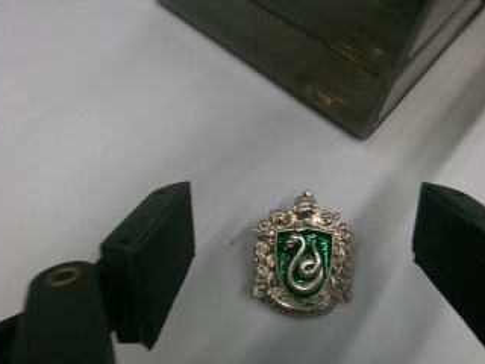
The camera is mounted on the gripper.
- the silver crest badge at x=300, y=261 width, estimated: 3.2 cm
